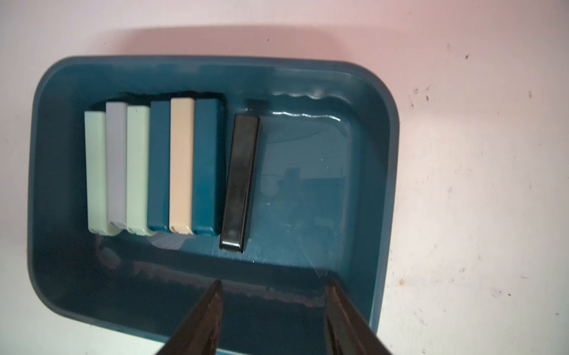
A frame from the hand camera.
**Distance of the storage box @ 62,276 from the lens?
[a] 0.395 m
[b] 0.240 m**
b

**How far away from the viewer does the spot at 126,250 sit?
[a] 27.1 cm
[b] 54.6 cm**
a

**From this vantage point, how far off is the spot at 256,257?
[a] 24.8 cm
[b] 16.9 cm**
a

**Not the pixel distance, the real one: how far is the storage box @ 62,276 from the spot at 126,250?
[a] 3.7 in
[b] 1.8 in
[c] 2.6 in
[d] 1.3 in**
c

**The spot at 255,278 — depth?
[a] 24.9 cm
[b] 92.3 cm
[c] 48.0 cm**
a

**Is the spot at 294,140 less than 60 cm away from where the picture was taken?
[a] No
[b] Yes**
b

